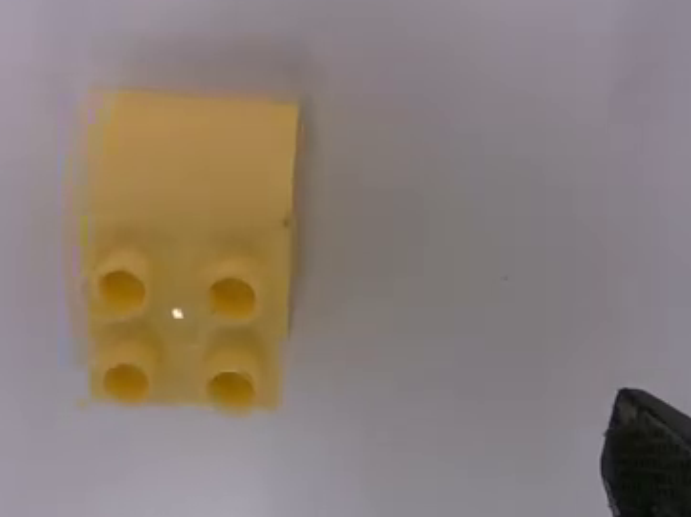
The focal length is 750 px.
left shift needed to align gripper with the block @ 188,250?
Yes
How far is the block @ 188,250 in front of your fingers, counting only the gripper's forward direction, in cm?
2 cm
